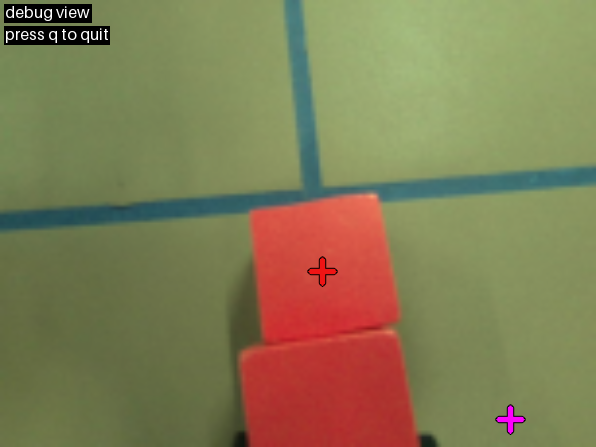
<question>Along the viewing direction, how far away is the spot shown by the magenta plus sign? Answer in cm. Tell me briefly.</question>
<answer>19.3 centimetres, roughly.</answer>
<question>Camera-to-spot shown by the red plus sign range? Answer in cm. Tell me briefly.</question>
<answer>Maybe 15.9 centimetres.</answer>
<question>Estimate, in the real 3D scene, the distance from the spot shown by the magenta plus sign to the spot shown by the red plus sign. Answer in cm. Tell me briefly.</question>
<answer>Estimated: 11.7 centimetres.</answer>
